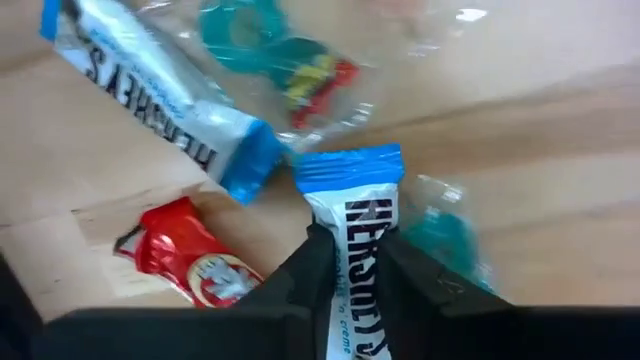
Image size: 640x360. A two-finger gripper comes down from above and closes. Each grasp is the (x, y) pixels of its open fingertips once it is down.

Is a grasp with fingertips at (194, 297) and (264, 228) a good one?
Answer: Yes

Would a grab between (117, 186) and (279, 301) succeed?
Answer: Yes

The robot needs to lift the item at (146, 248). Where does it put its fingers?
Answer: [[153, 152], [221, 315]]

